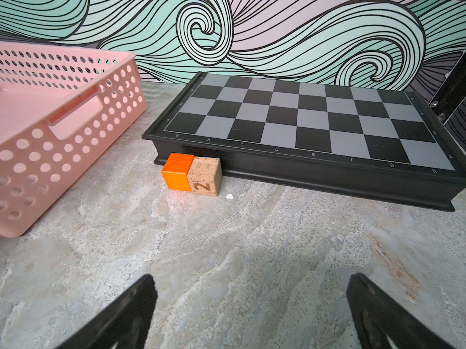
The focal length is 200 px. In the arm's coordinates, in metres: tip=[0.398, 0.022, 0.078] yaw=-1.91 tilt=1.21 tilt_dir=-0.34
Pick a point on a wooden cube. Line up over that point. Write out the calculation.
Wooden cube: pixel (205, 179)
Spot straight below the gripper: (247, 315)
Error right in the image ≈ -0.044 m
Error up in the image ≈ 0.106 m
Image right, in the arm's axes = (cos(yaw), sin(yaw)) = (cos(-1.91), sin(-1.91)) = (-0.333, -0.943)
Image up, in the arm's axes = (-sin(yaw), cos(yaw)) = (0.943, -0.333)
Move = error right * image right + error up * image up = -0.044 * (-0.333, -0.943) + 0.106 * (0.943, -0.333) = (0.115, 0.006) m
Goal = tip + move = (0.398, 0.022) + (0.115, 0.006) = (0.513, 0.028) m
Length of the move = sqrt(0.115^2 + 0.006^2) = 0.115 m
Lined up before moving (within 0.02 m)? 0.115 >= 0.02, so no
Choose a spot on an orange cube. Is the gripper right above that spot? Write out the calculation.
Orange cube: pixel (176, 175)
Spot straight below the gripper: (247, 315)
Error right in the image ≈ -0.077 m
Error up in the image ≈ 0.113 m
Image right, in the arm's axes = (cos(yaw), sin(yaw)) = (cos(-1.91), sin(-1.91)) = (-0.333, -0.943)
Image up, in the arm's axes = (-sin(yaw), cos(yaw)) = (0.943, -0.333)
Move = error right * image right + error up * image up = -0.077 * (-0.333, -0.943) + 0.113 * (0.943, -0.333) = (0.132, 0.035) m
Goal = tip + move = (0.398, 0.022) + (0.132, 0.035) = (0.530, 0.057) m
Length of the move = sqrt(0.132^2 + 0.035^2) = 0.137 m
Lined up (within 0.02 m)? 0.137 >= 0.02, so no
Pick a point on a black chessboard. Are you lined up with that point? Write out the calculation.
Black chessboard: pixel (312, 121)
Spot straight below the gripper: (247, 315)
Error right in the image ≈ 0.080 m
Error up in the image ≈ 0.186 m
Image right, in the arm's axes = (cos(yaw), sin(yaw)) = (cos(-1.91), sin(-1.91)) = (-0.333, -0.943)
Image up, in the arm's axes = (-sin(yaw), cos(yaw)) = (0.943, -0.333)
Move = error right * image right + error up * image up = 0.080 * (-0.333, -0.943) + 0.186 * (0.943, -0.333) = (0.149, -0.137) m
Goal = tip + move = (0.398, 0.022) + (0.149, -0.137) = (0.547, -0.115) m
Length of the move = sqrt(0.149^2 + (-0.137)^2) = 0.202 m
Lined up (within 0.02 m)? 0.202 >= 0.02, so no
